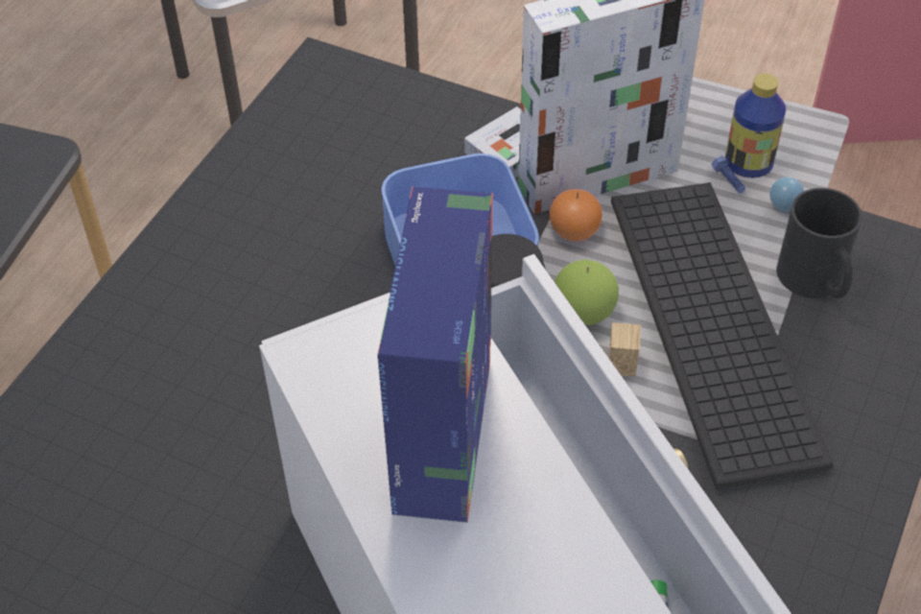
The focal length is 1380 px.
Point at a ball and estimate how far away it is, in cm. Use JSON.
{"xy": [785, 193], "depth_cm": 169.9}
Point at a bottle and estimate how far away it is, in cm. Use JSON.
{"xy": [756, 129], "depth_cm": 170.4}
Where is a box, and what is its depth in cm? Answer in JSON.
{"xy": [603, 93], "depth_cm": 161.7}
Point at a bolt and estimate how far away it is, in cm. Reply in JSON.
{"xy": [727, 173], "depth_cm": 175.6}
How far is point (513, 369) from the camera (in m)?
1.39
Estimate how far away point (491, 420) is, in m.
1.18
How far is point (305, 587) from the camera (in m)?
1.40
